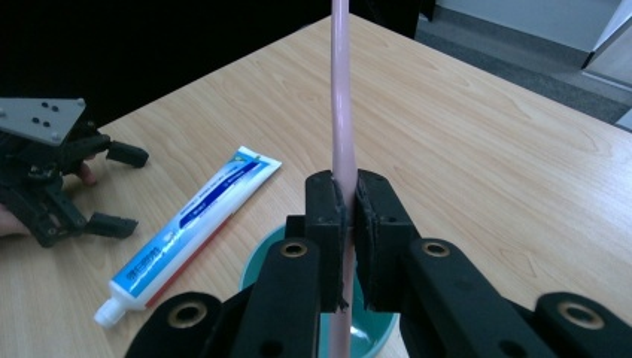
What is the real-world size of the toothpaste tube located at x=140, y=279 at its longest?
1: 7cm
2: 21cm
3: 35cm
4: 12cm
2
Is the toothpaste tube located at x=140, y=279 small enough across to fit a 8.8cm opening?
1: Yes
2: No
1
